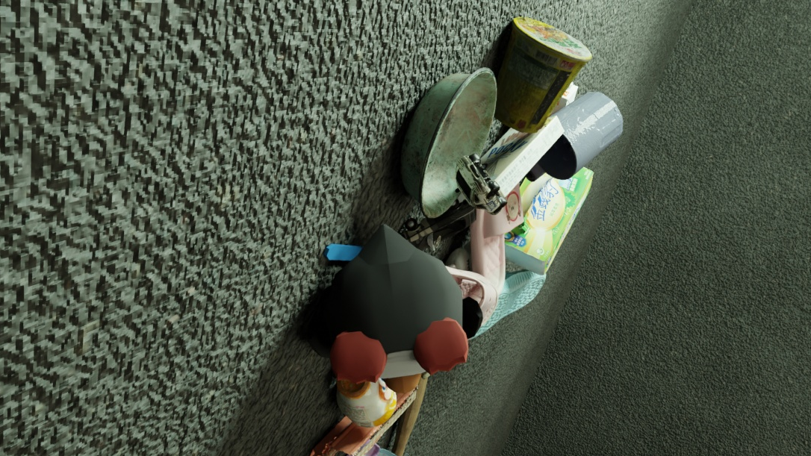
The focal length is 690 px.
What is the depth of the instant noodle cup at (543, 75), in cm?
80.2
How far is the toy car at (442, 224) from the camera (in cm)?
75.7
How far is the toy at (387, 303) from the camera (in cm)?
68.1
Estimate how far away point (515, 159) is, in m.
0.833
